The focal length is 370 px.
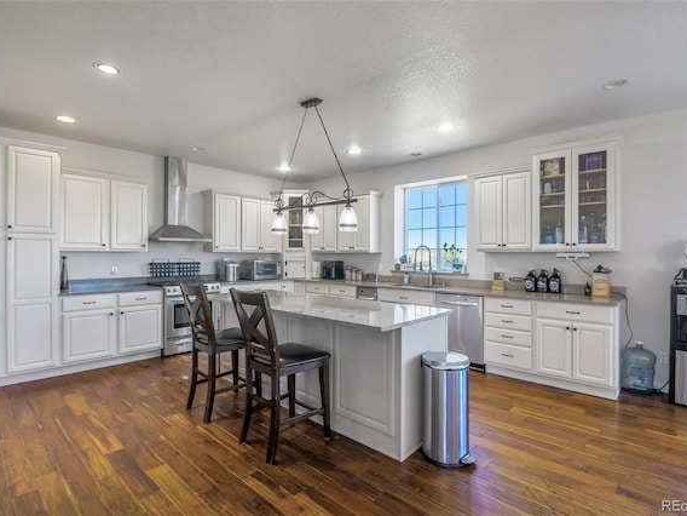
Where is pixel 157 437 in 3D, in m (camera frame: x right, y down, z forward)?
(-1.36, 1.32, 2.78)

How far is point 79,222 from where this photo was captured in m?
4.55

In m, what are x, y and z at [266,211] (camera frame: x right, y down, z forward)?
(-1.30, -0.79, 6.38)

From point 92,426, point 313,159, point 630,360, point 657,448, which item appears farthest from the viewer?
point 313,159

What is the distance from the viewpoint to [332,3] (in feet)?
6.73

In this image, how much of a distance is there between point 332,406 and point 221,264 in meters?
3.84

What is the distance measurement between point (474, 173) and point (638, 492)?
3.66 meters

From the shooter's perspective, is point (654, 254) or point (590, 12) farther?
point (654, 254)

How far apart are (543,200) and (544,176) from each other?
261mm

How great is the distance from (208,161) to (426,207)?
132 inches

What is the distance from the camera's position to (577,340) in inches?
138

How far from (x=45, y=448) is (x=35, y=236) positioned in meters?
2.34

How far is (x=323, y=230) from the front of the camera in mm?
6441

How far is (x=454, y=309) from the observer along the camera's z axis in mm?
4397

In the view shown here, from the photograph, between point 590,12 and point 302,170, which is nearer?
point 590,12

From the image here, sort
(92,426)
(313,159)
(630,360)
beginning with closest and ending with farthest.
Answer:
(92,426) < (630,360) < (313,159)

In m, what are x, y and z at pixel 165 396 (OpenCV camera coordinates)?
(-1.68, 1.31, 3.59)

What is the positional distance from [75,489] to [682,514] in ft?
10.9

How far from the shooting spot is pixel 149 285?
5197mm

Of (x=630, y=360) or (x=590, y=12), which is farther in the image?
(x=630, y=360)

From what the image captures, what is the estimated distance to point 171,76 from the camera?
9.61ft

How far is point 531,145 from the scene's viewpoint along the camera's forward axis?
4.35 meters

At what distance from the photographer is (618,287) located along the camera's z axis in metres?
3.78
